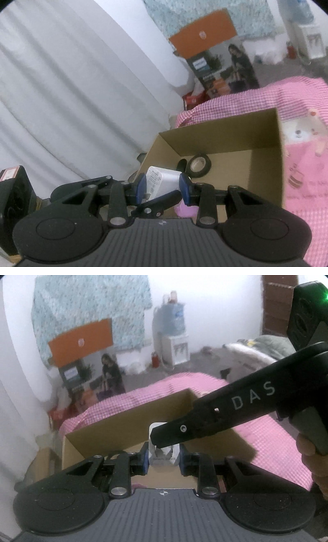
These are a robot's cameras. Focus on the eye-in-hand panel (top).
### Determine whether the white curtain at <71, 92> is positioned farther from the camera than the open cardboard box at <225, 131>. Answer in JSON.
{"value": true}

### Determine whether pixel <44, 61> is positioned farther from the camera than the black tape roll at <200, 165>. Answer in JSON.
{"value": true}

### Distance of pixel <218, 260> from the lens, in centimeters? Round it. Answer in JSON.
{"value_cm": 3}

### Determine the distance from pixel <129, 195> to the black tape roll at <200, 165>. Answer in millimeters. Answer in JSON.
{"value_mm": 327}

